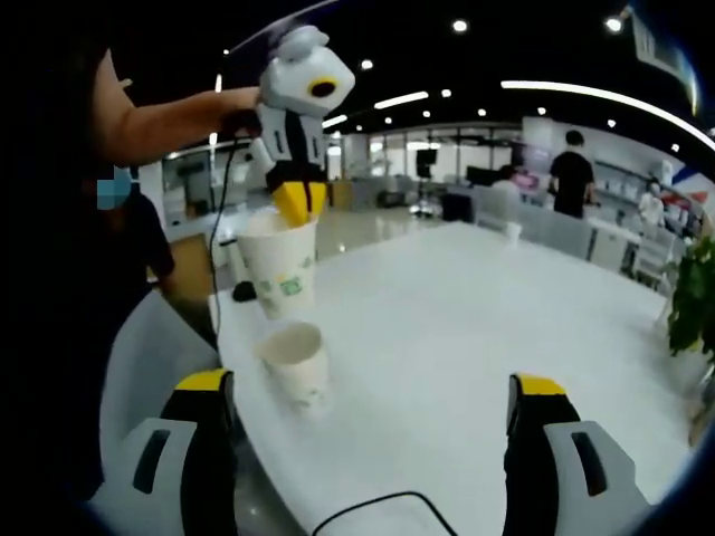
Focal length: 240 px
> Tell me which of the raised paper cup at x=276, y=264 and the white table at x=469, y=324 is more distant from the lens.
Farther: the white table
> I want to know how far the surface at x=542, y=143 is from the camera. (in cm)
Around 348.0 cm.
> How far off is the surface at x=422, y=162 from whoever took this picture in cm?
Looks like 480.8 cm.
> which is nearer, the surface at x=496, y=393 or the surface at x=289, y=193
The surface at x=289, y=193 is closest.
